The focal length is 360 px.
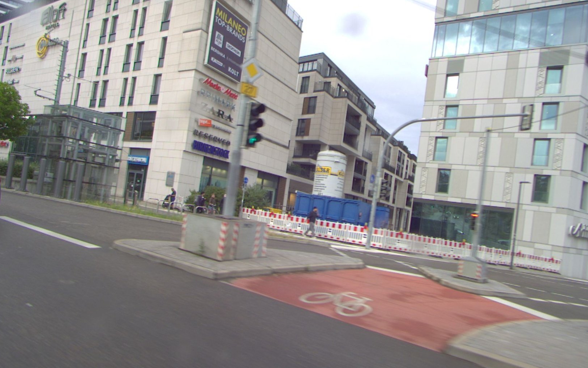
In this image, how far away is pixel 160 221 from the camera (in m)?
14.2

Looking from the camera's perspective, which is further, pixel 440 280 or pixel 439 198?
pixel 439 198

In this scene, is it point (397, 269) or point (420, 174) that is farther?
point (420, 174)

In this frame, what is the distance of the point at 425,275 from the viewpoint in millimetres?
9755

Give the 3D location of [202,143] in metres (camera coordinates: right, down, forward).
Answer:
(-7.62, -3.23, 30.24)

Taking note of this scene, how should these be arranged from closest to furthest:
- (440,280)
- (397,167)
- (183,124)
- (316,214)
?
(440,280) → (316,214) → (183,124) → (397,167)

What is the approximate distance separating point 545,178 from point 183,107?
30134mm

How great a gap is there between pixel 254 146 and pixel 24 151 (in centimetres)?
5090

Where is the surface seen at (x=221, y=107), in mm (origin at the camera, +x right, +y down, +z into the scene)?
(-6459, -6549, 32372)

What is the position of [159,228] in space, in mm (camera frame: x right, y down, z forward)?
(-4509, 1446, 12022)

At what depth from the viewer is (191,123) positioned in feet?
96.2

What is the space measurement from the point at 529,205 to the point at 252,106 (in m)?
29.2

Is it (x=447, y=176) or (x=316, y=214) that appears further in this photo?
(x=447, y=176)

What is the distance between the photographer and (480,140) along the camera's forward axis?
102ft

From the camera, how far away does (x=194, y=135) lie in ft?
97.4

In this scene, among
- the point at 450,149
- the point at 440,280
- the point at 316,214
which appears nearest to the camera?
the point at 440,280

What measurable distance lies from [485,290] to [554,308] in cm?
161

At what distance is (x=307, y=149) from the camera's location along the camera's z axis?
52735 mm

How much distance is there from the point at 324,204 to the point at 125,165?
20.9m

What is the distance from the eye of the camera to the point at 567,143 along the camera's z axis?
27.7 meters

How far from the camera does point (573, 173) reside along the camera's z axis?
90.0 feet

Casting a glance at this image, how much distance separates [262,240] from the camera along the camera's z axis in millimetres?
7620

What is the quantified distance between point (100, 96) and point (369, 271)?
37.0 m
